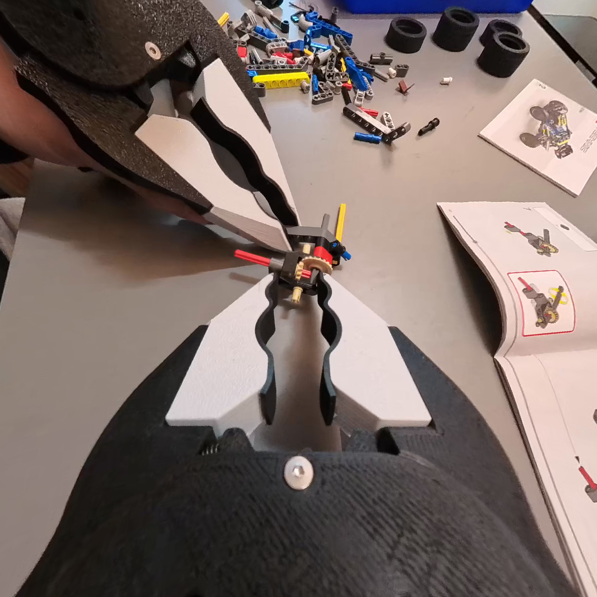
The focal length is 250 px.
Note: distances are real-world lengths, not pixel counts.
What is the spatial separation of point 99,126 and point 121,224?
3.66 inches

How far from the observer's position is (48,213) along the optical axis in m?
0.171

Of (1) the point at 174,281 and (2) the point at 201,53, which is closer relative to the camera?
(2) the point at 201,53

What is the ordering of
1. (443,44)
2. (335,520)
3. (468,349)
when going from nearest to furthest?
(335,520)
(468,349)
(443,44)

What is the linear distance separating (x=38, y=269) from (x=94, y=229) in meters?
0.040

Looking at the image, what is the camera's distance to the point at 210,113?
0.124 metres

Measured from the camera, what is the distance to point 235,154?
147 mm

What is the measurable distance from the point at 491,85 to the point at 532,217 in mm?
189

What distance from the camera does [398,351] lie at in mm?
82

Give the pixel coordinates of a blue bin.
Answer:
[420,5]

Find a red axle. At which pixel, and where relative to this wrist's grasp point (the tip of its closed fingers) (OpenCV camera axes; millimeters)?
(252, 257), offset (-28, -10, -2)

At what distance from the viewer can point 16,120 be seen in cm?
11.1

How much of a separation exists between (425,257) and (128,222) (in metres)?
0.217

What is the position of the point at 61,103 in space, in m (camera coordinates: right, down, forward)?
(-0.084, -0.069, 0.088)

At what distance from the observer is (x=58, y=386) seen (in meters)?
0.135

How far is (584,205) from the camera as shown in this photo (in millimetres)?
226

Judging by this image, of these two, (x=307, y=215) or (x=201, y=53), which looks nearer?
(x=201, y=53)

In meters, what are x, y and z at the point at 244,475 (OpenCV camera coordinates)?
(-0.011, 0.035, 0.049)

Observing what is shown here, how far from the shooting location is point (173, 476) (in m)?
0.049
